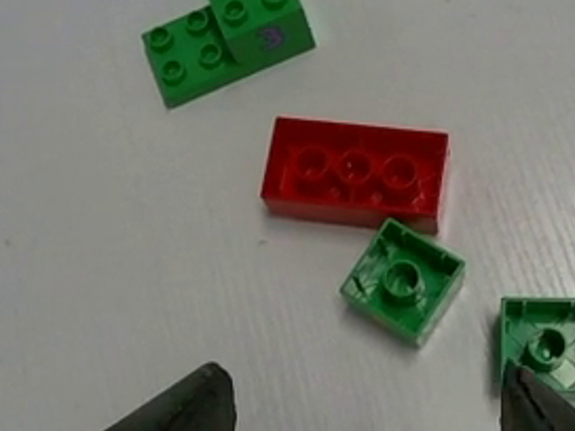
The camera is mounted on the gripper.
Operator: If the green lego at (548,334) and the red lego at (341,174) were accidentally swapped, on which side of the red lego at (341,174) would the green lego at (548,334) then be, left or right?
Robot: Left
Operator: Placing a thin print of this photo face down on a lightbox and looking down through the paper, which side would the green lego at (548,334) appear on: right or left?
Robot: Left
